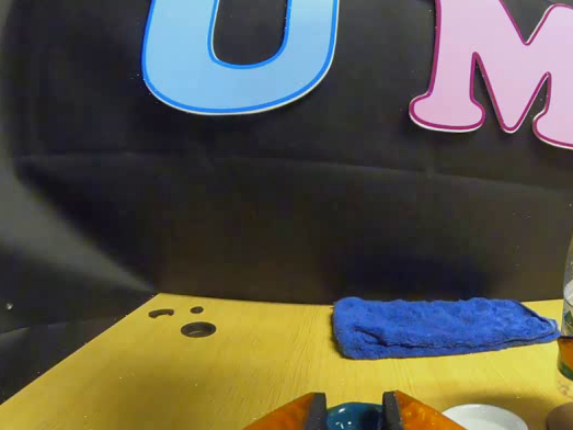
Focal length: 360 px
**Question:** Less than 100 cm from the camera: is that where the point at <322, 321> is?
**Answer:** Yes

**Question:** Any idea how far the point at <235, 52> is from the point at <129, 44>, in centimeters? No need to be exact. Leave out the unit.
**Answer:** 18

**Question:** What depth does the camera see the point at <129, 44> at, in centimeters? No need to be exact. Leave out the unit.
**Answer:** 45

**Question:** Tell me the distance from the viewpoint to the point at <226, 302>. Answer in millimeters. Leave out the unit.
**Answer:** 626

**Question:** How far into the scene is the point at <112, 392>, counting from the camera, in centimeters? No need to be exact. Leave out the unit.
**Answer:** 32

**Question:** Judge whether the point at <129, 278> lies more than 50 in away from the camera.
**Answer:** No

